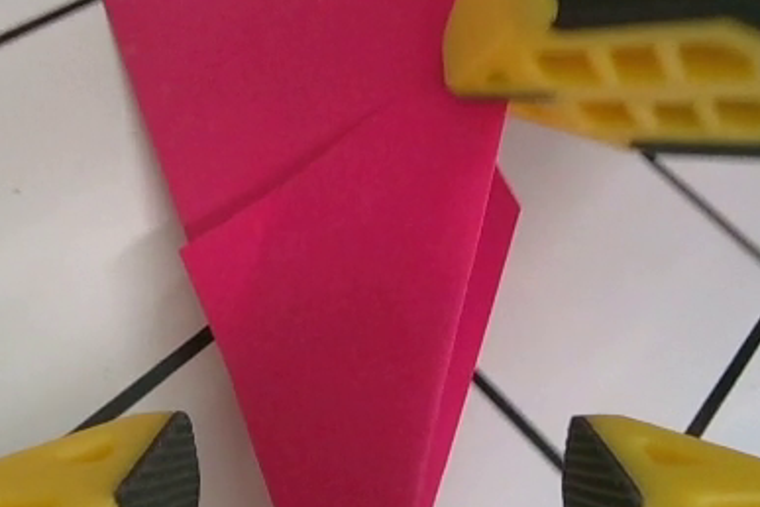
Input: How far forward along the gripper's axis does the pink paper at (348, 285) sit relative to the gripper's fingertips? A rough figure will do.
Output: Around 2 inches.
